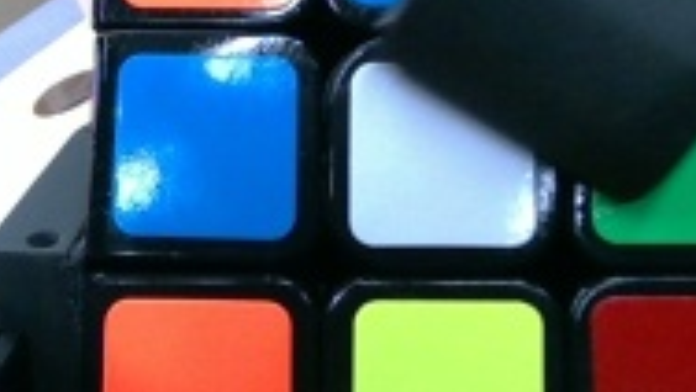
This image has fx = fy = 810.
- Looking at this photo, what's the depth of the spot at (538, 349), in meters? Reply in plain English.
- The distance between the lens and the spot at (538, 349) is 0.070 meters.
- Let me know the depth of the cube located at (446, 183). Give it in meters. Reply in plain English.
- Measured from the camera, the cube located at (446, 183) is 0.071 meters away.
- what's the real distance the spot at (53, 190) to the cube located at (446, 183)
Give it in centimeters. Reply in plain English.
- The straight-line distance between the spot at (53, 190) and the cube located at (446, 183) is 4.1 centimeters.
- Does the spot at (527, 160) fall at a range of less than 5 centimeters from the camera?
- No.
